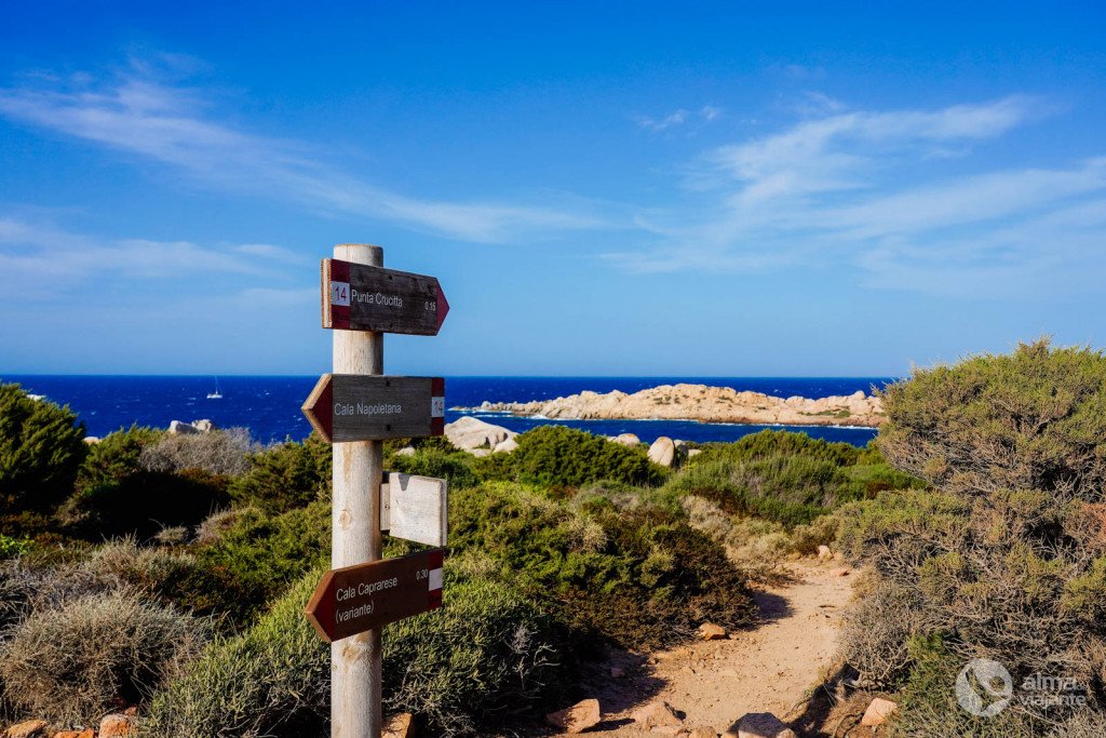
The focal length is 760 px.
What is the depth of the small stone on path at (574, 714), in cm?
512.9
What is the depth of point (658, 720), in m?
5.26
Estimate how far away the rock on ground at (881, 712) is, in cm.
498.4
